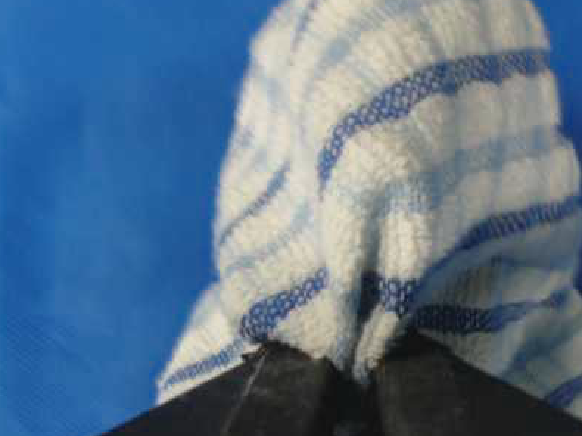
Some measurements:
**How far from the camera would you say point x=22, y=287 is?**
Point x=22, y=287 sits about 10.7 inches away.

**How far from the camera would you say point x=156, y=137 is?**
Point x=156, y=137 sits about 11.0 inches away.

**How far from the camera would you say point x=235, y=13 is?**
Point x=235, y=13 sits about 11.3 inches away.

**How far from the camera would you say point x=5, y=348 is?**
Point x=5, y=348 sits about 10.6 inches away.

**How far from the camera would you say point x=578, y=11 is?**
Point x=578, y=11 sits about 10.9 inches away.

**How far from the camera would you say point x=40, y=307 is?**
Point x=40, y=307 sits about 10.7 inches away.

